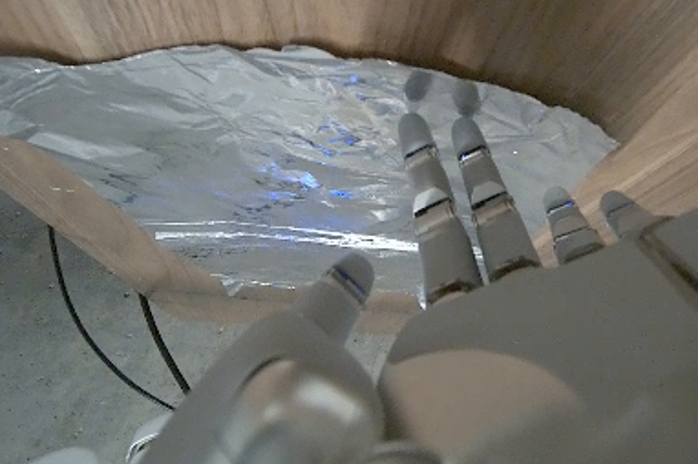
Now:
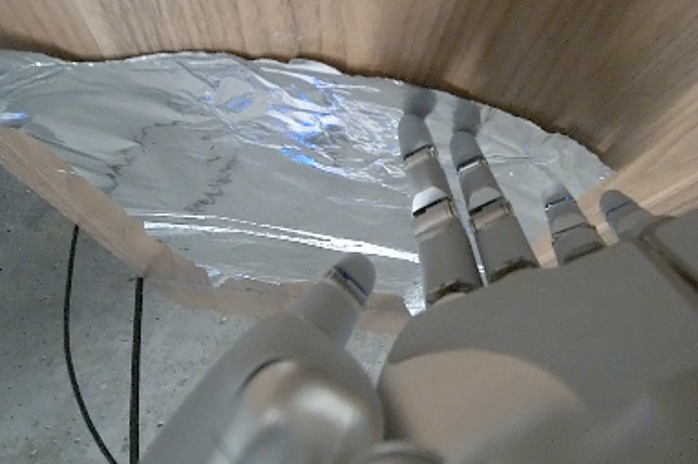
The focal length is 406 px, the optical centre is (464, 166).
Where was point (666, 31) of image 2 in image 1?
[613, 30]
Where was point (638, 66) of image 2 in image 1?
[592, 62]
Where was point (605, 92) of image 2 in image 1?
[566, 87]
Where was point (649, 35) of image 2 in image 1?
[599, 34]
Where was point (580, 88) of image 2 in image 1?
[542, 85]
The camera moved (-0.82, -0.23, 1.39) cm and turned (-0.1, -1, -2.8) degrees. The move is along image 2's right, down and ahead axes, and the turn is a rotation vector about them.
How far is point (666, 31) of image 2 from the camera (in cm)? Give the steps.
In image 1: (613, 30)
Lens distortion: small, but non-square pixels can throw off triangulation
Estimated depth ~ 14.3 cm
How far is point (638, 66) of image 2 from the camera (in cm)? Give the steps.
In image 1: (592, 62)
Lens distortion: small, but non-square pixels can throw off triangulation
Estimated depth ~ 15.7 cm
